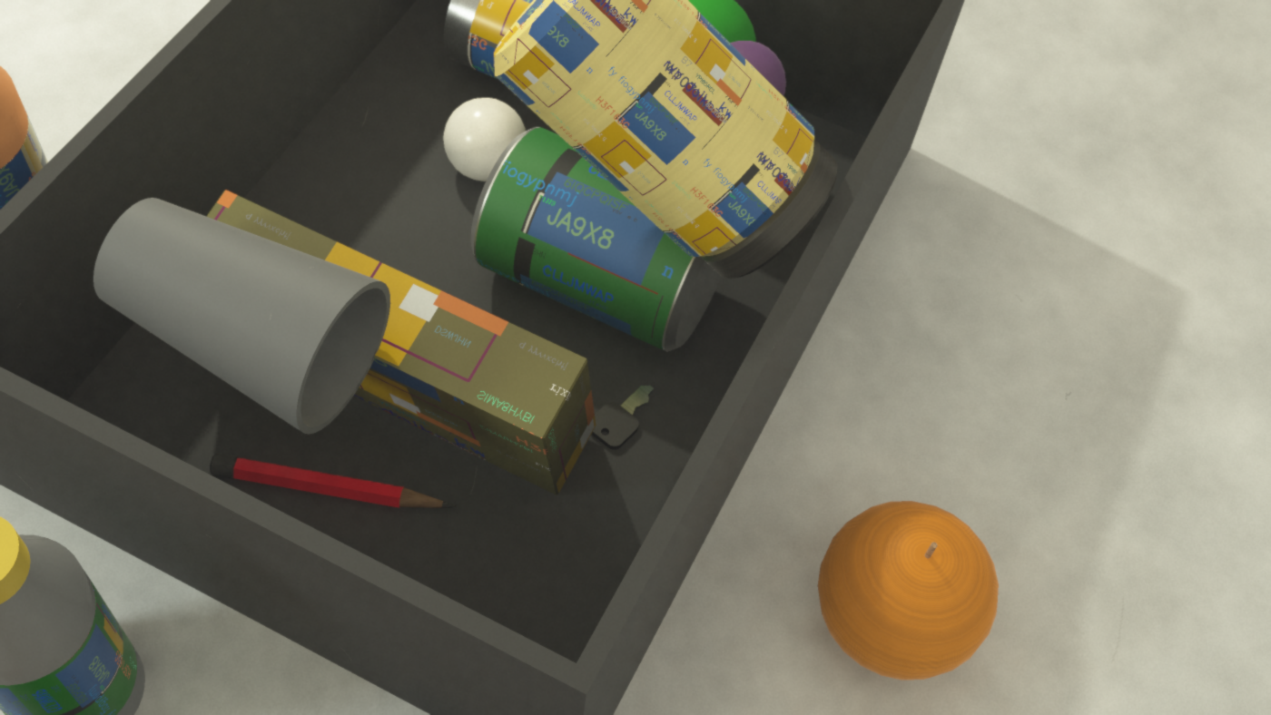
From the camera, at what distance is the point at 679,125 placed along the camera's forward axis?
54.7 cm

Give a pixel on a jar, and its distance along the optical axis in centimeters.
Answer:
(673, 122), 54.6 centimeters

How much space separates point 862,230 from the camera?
0.705 m

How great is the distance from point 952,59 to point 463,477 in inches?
15.42

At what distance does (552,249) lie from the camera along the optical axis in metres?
0.637

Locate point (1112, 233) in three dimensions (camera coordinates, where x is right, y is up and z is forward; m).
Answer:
(0.258, 0.067, 0.745)

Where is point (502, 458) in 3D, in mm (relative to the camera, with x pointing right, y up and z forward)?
(-60, -46, 620)

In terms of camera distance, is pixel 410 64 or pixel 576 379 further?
pixel 410 64

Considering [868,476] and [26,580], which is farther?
[868,476]

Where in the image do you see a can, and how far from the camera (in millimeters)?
(586, 243), 631 millimeters

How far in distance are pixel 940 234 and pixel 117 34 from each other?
0.468 meters

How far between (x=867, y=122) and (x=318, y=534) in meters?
0.408

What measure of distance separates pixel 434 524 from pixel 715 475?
0.145 metres

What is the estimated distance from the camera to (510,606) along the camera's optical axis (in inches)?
23.69

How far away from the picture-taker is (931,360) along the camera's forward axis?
692 millimetres

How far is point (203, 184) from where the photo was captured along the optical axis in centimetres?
66.9

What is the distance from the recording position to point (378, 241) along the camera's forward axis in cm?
70.2

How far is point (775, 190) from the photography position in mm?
561

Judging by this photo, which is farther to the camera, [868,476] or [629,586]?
[868,476]
